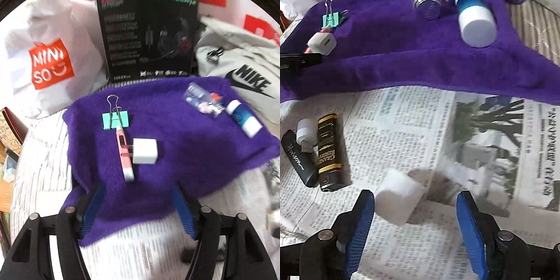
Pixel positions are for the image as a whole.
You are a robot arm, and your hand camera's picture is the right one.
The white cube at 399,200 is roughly 0.03 m across.
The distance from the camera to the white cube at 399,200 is 0.12 m.
